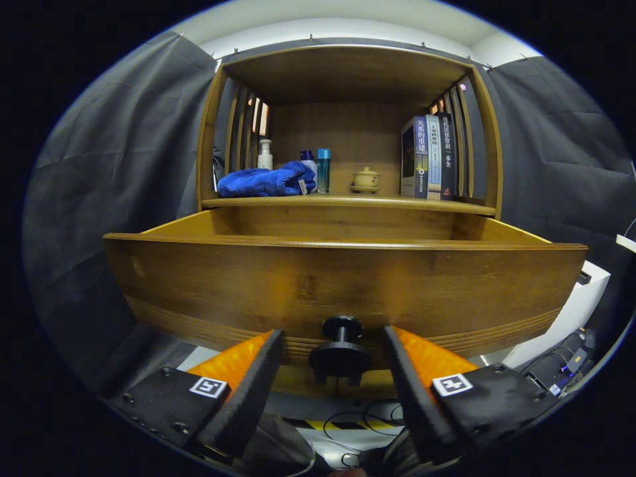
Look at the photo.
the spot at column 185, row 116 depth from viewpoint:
856 mm
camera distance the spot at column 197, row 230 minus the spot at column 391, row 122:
-265 mm
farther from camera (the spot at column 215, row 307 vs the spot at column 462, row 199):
the spot at column 462, row 199
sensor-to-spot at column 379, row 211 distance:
425 mm
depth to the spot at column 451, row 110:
395 mm
